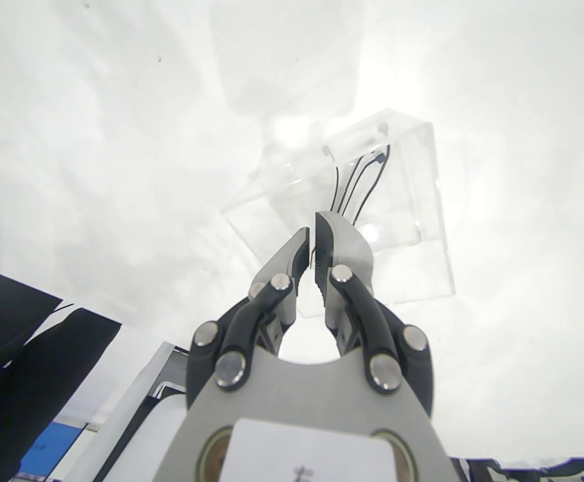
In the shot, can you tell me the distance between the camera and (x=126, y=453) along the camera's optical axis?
0.268 meters

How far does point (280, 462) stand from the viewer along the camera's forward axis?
0.041 meters

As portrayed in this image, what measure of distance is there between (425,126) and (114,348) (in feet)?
8.559

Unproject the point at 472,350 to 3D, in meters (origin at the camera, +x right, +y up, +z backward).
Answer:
(0.167, -0.128, -0.208)

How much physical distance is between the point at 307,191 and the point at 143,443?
0.417 metres

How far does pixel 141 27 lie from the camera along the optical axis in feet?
0.309

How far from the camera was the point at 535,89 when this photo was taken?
0.297ft

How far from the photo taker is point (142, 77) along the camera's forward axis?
105 millimetres

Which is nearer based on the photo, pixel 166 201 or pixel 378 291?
pixel 166 201

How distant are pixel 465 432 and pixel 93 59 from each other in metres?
0.618

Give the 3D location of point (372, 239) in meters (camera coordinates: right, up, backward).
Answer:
(0.045, -0.010, -0.146)

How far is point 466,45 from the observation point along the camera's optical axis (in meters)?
0.086

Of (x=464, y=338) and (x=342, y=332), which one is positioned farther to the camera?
(x=464, y=338)

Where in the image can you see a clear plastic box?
(428, 218)

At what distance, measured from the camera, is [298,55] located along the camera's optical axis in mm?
93

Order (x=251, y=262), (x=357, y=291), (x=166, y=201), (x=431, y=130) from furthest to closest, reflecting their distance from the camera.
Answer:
(x=251, y=262) → (x=166, y=201) → (x=431, y=130) → (x=357, y=291)

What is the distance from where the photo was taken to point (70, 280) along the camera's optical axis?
223mm

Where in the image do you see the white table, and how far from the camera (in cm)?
(114, 136), 12.5 cm

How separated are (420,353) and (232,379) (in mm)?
56
